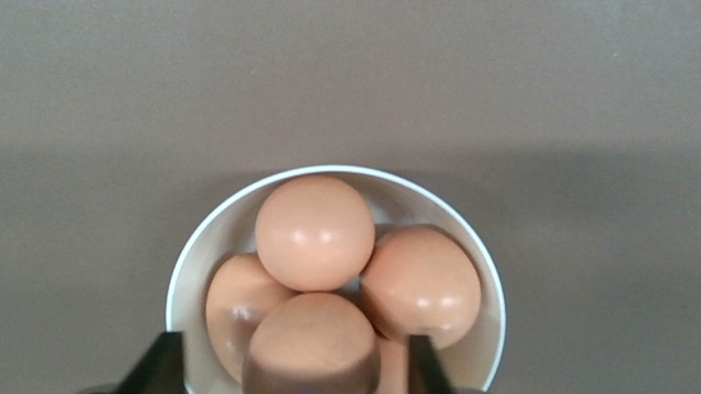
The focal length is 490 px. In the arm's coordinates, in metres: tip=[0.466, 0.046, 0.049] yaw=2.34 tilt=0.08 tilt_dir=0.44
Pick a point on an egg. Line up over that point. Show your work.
Egg: pixel (311, 371)
Where the gripper would land: (298, 353)
Offset right in the picture ≈ 0.005 m
Offset up in the picture ≈ 0.006 m (measured parallel to the ground, though from here the point appears below the landing spot)
Picture right, in the arm's axes = (cos(yaw), sin(yaw)) = (cos(2.34), sin(2.34)) = (-0.696, 0.718)
Picture up, in the arm's axes = (-sin(yaw), cos(yaw)) = (-0.718, -0.696)
Move = offset right * picture right + offset up * picture up = 0.005 * (-0.696, 0.718) + 0.006 * (-0.718, -0.696) = (-0.008, -0.001) m
New position = tip + move = (0.466, 0.046) + (-0.008, -0.001) = (0.458, 0.045) m
Distance to move = sqrt((-0.008)^2 + (-0.001)^2) = 0.008 m
Already lined up (within 0.02 m)? 0.008 < 0.02, so yes
